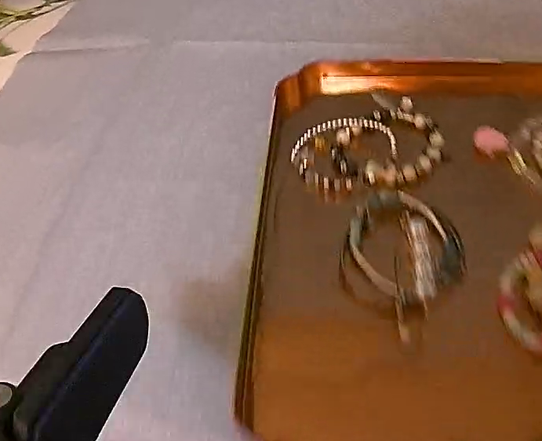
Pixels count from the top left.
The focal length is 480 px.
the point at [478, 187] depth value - 25.5 centimetres
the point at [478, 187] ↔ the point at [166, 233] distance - 17.9 centimetres
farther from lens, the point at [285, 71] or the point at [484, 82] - the point at [285, 71]
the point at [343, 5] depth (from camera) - 38.8 centimetres
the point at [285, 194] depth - 27.6 centimetres
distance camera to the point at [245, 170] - 29.2 centimetres
